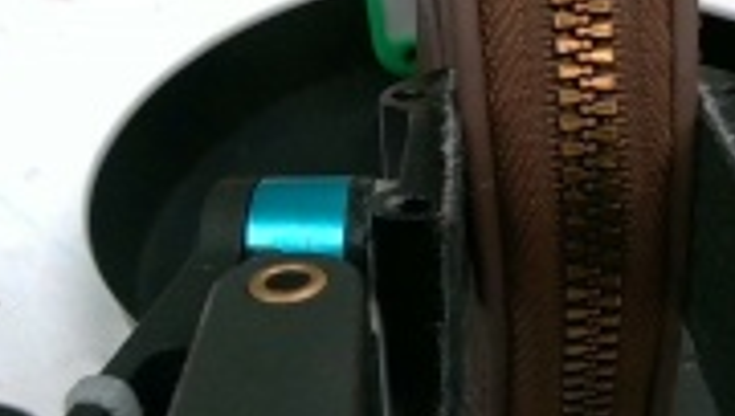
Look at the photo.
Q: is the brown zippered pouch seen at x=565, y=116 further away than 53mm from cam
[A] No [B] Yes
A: [B] Yes
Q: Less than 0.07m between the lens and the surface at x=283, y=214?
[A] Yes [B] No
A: [B] No
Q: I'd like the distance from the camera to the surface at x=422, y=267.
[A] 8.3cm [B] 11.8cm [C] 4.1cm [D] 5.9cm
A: [A] 8.3cm
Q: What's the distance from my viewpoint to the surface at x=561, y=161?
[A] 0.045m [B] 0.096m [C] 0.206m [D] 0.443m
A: [B] 0.096m
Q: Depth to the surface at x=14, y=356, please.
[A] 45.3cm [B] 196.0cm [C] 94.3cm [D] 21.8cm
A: [D] 21.8cm
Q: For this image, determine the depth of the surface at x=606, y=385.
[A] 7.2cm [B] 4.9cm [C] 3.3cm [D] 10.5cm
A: [D] 10.5cm
